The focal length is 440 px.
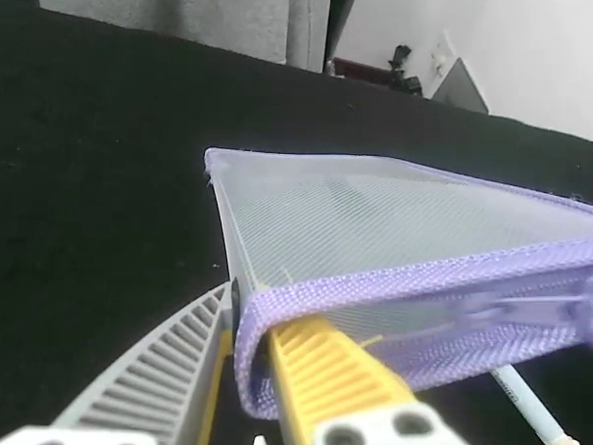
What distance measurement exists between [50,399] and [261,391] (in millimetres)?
136

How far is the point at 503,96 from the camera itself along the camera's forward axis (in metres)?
1.282

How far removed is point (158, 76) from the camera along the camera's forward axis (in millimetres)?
342

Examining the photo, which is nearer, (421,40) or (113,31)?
(113,31)

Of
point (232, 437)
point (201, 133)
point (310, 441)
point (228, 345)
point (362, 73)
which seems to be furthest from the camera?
point (362, 73)

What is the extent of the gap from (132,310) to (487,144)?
0.329 metres

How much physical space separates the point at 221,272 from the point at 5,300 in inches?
4.13

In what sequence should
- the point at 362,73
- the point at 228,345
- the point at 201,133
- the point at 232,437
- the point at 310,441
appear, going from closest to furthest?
the point at 310,441 < the point at 228,345 < the point at 232,437 < the point at 201,133 < the point at 362,73

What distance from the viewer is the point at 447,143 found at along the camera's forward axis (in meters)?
0.387

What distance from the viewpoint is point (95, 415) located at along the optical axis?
0.251 ft

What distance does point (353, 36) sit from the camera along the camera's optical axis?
1477 millimetres

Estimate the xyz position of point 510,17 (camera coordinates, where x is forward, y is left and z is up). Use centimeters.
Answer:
(127.6, -60.8, 58.5)

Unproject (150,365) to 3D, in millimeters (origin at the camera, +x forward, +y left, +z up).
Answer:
(91, 30, -29)

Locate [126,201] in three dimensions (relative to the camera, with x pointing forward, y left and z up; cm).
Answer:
(26.5, 10.2, 1.3)

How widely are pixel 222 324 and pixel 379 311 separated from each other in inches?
1.64

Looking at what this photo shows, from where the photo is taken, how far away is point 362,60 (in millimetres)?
1554

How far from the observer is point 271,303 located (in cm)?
10.5

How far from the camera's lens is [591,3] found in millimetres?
1026

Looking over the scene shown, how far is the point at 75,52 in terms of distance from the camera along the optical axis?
1.098 feet

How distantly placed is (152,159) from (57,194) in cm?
6.1

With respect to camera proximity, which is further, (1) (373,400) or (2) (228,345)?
(2) (228,345)

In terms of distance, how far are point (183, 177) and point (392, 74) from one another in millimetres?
1411

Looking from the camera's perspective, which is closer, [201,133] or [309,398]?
[309,398]
